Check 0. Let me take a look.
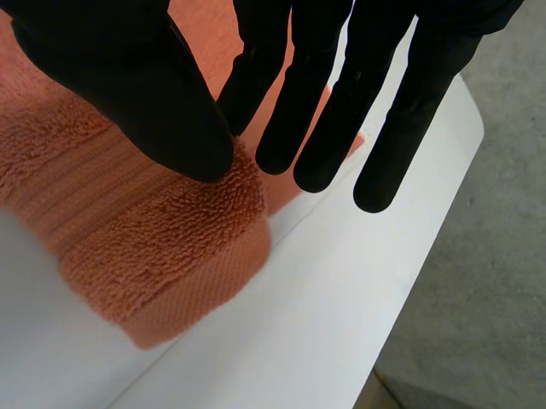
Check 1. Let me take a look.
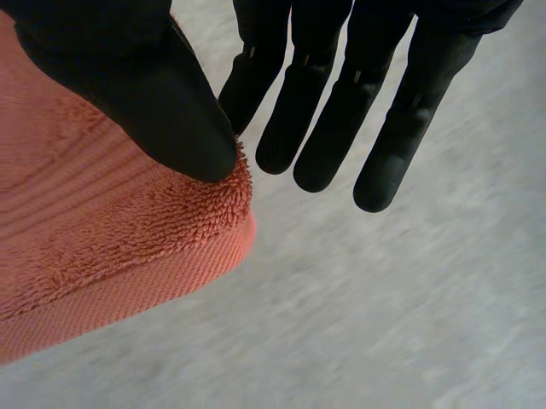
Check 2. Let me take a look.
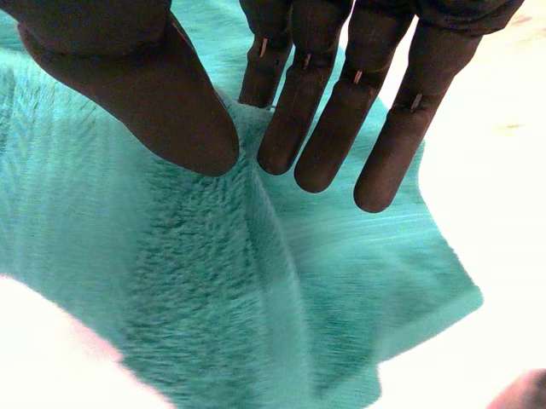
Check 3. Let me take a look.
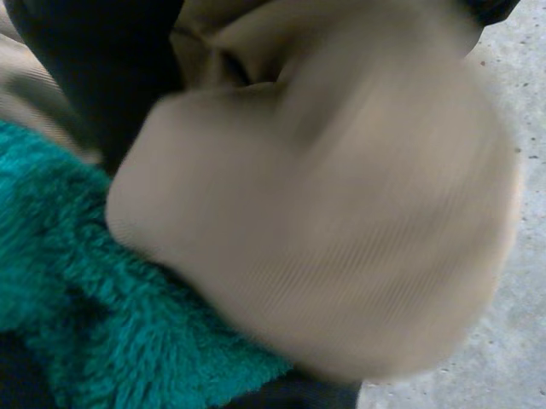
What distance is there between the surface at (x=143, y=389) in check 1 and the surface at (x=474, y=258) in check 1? 74 centimeters
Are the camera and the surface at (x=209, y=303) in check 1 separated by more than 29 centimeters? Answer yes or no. yes
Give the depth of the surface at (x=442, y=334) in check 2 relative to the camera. 23 centimeters
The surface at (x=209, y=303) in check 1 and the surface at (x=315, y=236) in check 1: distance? 22 centimeters
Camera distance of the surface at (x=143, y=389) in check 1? 52 centimeters
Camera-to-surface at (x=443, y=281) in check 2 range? 26 centimeters
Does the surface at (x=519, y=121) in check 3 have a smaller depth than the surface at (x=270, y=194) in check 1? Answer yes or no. yes
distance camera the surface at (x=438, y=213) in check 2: 34 centimeters
